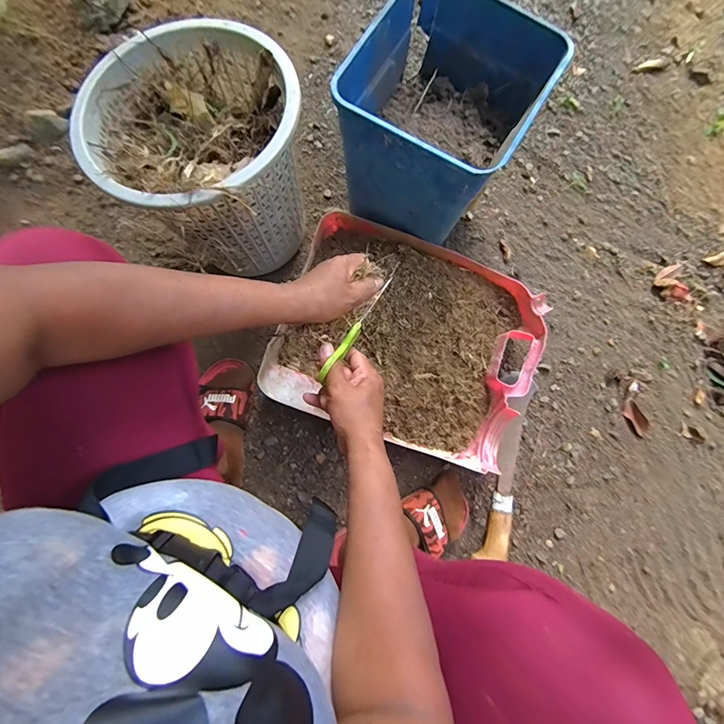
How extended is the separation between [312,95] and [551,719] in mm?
1082

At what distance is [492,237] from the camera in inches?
31.01

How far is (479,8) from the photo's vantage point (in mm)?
551

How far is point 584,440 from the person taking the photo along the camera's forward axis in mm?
729

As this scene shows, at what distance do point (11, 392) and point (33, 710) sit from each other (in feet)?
0.626

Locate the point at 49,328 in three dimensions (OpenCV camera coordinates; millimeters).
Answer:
(-203, -21, 248)

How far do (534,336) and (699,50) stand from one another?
98.6 cm

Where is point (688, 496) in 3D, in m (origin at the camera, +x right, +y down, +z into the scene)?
(0.629, 0.260, 0.735)

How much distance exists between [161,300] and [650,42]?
1.349 m

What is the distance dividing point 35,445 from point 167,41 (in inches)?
22.53

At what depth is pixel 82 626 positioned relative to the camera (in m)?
0.187

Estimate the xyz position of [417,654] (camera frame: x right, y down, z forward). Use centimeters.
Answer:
(4.1, 21.6, 28.2)

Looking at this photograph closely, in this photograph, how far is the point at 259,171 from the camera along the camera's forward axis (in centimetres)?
46.7

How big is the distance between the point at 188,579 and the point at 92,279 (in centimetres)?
21.3

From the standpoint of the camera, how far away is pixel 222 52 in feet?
1.830

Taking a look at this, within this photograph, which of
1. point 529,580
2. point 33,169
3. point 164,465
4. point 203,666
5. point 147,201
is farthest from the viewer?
point 33,169

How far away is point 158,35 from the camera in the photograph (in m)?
0.539

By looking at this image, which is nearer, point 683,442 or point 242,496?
point 242,496

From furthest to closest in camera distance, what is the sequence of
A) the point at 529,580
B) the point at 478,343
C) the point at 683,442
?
the point at 683,442
the point at 478,343
the point at 529,580

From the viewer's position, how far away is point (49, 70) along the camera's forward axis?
892 millimetres

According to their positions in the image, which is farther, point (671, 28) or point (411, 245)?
point (671, 28)

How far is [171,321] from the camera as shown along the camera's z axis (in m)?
0.315

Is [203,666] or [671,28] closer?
[203,666]
